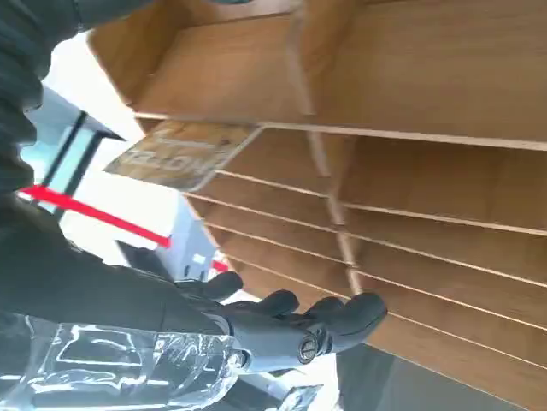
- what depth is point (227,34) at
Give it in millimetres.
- approx. 169 millimetres
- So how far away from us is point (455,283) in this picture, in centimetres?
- approx. 15.2 centimetres
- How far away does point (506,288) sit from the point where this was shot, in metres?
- approx. 0.143 metres
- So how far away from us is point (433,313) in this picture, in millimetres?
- approx. 174 millimetres
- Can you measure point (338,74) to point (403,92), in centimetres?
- approx. 2.6 centimetres
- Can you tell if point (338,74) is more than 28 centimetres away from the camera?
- nope
